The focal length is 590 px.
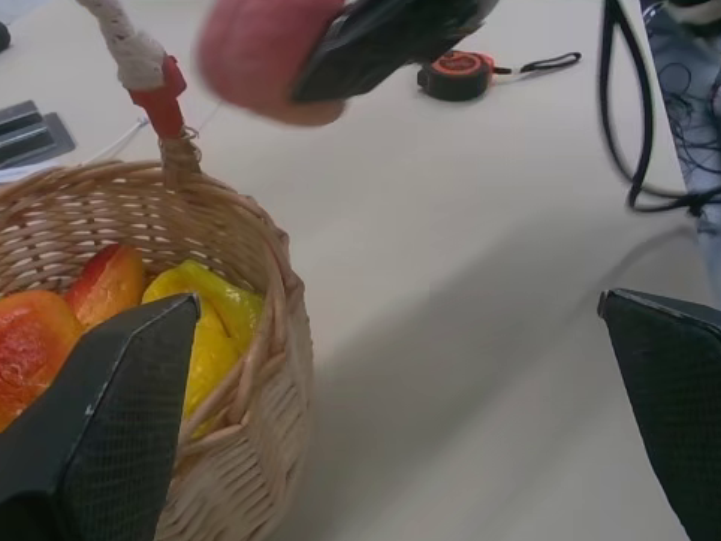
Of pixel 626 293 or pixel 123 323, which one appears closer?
pixel 123 323

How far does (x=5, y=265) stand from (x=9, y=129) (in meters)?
0.32

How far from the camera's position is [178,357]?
91 millimetres

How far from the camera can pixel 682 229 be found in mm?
403

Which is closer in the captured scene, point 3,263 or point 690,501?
point 690,501

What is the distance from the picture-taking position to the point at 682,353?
0.08 meters

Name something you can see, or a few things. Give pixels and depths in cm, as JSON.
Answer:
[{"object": "round orange-and-black tape measure", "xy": [458, 73], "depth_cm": 51.0}]

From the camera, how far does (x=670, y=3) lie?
0.989 feet

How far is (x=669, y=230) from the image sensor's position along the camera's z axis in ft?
1.32

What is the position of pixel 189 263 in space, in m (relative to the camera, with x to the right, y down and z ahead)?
(-0.091, -0.004, 0.313)

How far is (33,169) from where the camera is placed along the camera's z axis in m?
0.52

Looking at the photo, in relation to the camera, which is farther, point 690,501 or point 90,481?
point 690,501

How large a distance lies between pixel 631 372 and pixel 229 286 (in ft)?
0.78

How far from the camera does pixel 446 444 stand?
296 millimetres

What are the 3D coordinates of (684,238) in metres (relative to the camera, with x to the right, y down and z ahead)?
(0.213, -0.021, 0.397)

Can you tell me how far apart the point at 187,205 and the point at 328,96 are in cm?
11.9

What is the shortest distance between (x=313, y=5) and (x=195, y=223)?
0.15m

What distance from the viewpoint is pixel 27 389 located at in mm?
237
